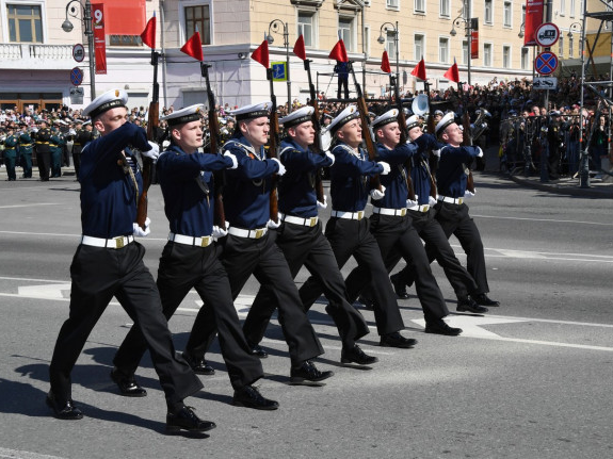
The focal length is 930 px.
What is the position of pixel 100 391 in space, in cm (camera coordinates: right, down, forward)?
(-144, 114, 649)

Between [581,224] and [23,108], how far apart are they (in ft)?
106

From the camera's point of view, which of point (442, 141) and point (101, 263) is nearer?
point (101, 263)

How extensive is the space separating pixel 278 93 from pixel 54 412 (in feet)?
126

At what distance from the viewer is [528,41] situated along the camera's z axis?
26.4 meters

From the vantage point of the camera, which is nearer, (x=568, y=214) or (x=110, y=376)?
(x=110, y=376)

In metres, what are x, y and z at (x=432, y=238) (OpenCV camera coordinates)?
(1.18, 0.08, 8.75)

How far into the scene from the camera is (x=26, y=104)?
42.4 m

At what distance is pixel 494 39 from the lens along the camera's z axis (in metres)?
59.6

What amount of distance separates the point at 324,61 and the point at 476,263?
37473 millimetres

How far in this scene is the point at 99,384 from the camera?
667cm

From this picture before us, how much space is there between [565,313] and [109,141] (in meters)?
5.07

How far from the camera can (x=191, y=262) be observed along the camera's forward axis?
6.09 m

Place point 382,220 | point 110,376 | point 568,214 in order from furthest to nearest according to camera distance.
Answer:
point 568,214
point 382,220
point 110,376

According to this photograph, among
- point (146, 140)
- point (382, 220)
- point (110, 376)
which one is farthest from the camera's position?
point (382, 220)

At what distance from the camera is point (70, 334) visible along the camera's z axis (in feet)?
19.1

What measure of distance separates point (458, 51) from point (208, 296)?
174ft

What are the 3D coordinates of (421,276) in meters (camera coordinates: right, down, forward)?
(0.99, 0.40, 8.01)

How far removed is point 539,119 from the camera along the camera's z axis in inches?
967

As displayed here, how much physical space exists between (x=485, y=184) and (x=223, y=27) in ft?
73.1

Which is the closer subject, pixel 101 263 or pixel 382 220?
pixel 101 263

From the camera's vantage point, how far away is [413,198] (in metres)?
8.36

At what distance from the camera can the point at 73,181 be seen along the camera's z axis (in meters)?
27.8
